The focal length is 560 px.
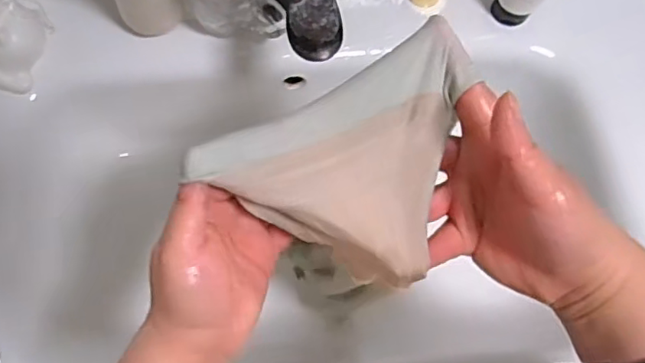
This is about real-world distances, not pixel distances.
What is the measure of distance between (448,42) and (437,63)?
0.01 metres

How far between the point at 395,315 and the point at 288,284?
0.11 meters

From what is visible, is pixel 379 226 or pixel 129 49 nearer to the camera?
pixel 379 226

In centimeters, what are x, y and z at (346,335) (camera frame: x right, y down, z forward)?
(2.2, 15.5, 59.0)

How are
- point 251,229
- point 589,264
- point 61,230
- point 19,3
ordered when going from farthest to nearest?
point 61,230 → point 19,3 → point 251,229 → point 589,264

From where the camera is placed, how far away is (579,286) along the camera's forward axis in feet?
1.04

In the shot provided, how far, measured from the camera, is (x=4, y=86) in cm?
49.9

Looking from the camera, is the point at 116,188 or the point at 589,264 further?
the point at 116,188

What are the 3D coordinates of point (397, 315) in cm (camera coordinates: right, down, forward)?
(7.2, 13.3, 59.1)

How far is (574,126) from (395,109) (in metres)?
0.34

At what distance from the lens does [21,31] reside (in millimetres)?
483

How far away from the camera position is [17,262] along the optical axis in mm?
504

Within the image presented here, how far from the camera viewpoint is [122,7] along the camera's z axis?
0.51 meters

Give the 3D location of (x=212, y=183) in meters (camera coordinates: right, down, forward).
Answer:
(-0.061, 0.001, 0.303)

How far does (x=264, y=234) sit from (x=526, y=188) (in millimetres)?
156

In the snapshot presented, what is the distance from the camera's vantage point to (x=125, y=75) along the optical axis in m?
0.57

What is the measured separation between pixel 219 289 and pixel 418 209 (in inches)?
4.68

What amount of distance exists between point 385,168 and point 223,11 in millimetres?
265

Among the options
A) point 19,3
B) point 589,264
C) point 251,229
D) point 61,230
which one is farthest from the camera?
point 61,230

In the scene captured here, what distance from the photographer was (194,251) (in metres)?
0.30

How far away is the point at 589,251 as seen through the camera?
0.990 ft

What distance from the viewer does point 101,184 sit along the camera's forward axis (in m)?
0.57

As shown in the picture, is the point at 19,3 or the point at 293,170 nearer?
the point at 293,170
